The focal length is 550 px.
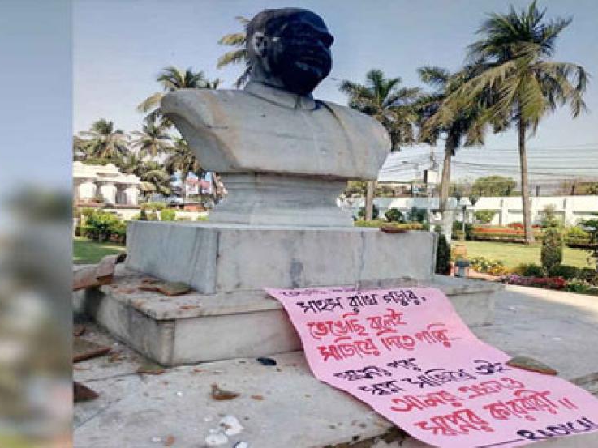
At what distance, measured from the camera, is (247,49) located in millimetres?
3976

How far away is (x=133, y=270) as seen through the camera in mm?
3985

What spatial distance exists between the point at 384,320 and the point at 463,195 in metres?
29.1

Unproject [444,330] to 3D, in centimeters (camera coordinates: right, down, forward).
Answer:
(88, 65, 327)

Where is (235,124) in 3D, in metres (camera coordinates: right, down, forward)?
(-0.41, -0.65, 3.62)

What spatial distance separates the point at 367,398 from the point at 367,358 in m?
0.56

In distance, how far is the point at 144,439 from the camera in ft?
6.26

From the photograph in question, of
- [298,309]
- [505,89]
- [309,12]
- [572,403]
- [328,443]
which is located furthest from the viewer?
[505,89]

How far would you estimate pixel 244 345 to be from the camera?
2.90 m

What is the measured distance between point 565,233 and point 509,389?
18653 mm

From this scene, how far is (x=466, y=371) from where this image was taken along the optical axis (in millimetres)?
2726

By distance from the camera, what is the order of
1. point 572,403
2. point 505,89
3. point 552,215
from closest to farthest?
1. point 572,403
2. point 505,89
3. point 552,215

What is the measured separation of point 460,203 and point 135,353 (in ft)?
65.2

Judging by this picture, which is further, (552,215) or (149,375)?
(552,215)

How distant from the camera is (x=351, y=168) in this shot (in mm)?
4015

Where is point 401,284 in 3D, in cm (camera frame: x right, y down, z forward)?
(68, 40, 359)

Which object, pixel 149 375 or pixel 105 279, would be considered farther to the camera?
pixel 105 279

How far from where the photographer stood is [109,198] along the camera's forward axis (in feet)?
92.2

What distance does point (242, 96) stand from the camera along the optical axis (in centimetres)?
380

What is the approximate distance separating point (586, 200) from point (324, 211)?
77.0 ft

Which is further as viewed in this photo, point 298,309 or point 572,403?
point 298,309

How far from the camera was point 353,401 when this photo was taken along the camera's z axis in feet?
7.61

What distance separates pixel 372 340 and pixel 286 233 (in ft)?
2.62
